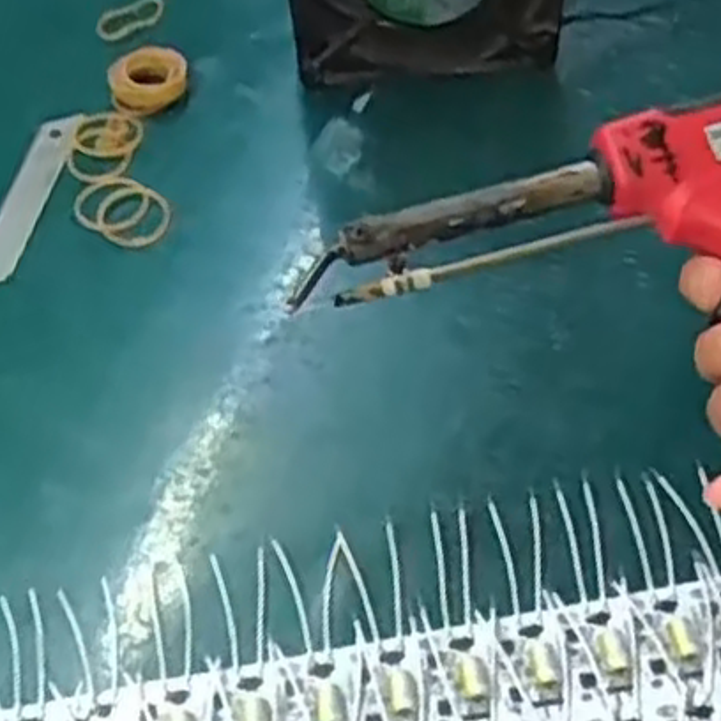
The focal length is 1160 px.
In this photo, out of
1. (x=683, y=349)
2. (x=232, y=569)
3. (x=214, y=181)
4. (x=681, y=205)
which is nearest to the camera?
(x=681, y=205)

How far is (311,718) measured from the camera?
36.1 cm

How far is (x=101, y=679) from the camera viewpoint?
374mm

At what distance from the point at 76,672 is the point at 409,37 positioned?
30.1cm

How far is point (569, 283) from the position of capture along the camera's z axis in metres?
0.453

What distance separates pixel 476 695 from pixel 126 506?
140 mm

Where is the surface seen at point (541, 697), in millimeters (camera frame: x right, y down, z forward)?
(56, 104, 360)

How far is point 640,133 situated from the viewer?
357mm

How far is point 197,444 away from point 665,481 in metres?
0.168

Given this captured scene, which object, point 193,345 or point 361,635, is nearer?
point 361,635

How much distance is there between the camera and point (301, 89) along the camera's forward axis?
1.752 ft

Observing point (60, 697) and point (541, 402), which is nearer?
point (60, 697)

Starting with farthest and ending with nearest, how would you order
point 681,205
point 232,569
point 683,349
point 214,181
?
point 214,181
point 683,349
point 232,569
point 681,205

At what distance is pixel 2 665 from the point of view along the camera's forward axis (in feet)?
1.244

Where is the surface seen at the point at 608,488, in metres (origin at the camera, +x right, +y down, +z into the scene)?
(0.086, 0.044, 0.398)

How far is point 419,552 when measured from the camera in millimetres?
395

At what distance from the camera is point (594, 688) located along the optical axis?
1.184 ft

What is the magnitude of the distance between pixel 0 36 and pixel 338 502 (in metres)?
0.292

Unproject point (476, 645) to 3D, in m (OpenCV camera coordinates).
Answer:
(0.037, 0.091, 0.371)

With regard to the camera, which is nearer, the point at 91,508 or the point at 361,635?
the point at 361,635

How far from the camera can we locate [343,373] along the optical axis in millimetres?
439

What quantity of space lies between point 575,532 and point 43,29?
34.8 cm

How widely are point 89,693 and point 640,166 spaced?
239mm
